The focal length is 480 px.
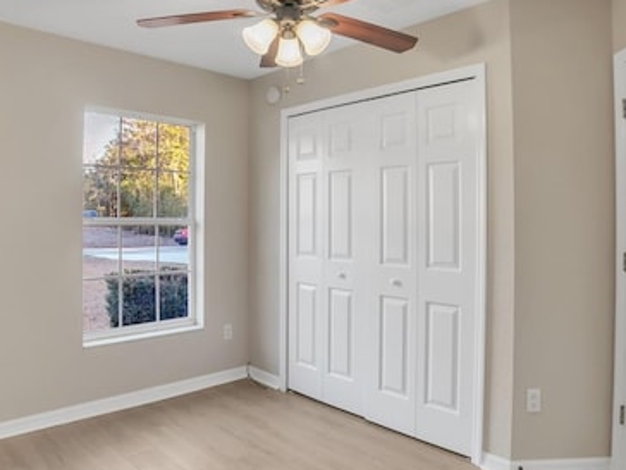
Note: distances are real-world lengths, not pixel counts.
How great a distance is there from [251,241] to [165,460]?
6.31 feet

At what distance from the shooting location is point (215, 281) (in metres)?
3.94

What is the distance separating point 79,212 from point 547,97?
9.53ft

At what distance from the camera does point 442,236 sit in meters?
2.84

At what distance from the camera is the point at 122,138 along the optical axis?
358 centimetres

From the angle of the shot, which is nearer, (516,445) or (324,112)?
(516,445)

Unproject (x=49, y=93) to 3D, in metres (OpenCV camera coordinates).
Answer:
(-1.66, -0.88, 3.12)

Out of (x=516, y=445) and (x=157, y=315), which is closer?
(x=516, y=445)

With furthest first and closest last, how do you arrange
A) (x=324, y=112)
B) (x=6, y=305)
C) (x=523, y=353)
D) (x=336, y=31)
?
(x=324, y=112) → (x=6, y=305) → (x=523, y=353) → (x=336, y=31)

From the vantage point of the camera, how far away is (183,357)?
3734mm

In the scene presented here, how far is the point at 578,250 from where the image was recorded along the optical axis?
248 centimetres

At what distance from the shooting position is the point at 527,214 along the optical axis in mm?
2507

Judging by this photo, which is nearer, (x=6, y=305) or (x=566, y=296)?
(x=566, y=296)

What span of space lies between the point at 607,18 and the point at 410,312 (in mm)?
1889

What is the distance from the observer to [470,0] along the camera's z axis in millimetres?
2614

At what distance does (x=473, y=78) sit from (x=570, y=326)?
1.42 metres

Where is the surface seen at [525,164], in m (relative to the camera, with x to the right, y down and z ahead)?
(1.09, -0.36, 2.51)

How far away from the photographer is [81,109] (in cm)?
325

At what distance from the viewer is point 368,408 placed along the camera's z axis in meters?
3.21

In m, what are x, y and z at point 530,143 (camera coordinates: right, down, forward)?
(1.12, -0.46, 2.51)

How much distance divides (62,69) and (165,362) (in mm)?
2128

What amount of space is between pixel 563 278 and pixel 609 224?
1.16 feet

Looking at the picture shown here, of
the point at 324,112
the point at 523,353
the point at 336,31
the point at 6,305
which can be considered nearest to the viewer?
the point at 336,31
